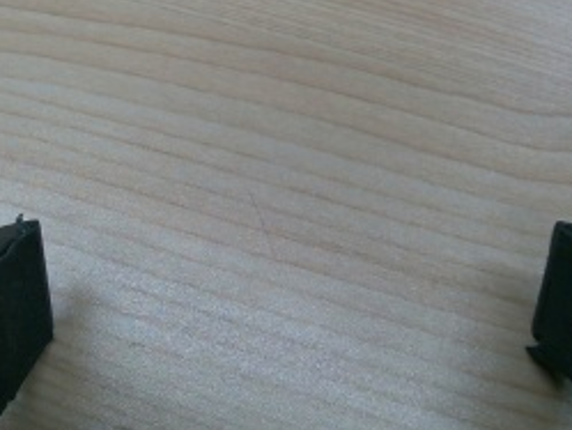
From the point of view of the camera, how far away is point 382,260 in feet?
0.340

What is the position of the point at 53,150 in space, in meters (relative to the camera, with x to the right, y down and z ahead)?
(-0.053, -0.015, 0.110)

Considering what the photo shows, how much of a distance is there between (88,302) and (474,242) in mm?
79

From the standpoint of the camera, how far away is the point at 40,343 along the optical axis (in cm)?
8.7

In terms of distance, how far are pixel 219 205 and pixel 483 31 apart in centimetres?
8.4

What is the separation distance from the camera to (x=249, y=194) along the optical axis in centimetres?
10.8

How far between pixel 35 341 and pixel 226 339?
3.4 centimetres

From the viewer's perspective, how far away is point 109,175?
108 mm

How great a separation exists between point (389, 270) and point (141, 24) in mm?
89

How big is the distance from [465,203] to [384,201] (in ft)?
0.057

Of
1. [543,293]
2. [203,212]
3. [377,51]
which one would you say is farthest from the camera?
[377,51]

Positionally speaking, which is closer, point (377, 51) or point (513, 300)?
point (513, 300)

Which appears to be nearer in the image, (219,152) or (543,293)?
(543,293)

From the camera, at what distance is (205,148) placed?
11.3cm

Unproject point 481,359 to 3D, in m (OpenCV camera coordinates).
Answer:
(0.036, 0.027, 0.096)

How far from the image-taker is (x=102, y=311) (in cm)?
9.6

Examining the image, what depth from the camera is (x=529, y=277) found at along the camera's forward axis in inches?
4.10

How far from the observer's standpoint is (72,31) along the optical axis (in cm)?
12.6

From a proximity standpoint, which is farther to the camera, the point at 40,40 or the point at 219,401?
the point at 40,40

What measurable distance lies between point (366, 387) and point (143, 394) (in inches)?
1.60

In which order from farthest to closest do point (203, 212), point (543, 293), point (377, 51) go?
point (377, 51) > point (203, 212) > point (543, 293)

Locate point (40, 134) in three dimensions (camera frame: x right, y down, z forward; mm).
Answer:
(-57, -19, 112)

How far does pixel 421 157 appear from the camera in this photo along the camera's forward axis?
0.377 feet
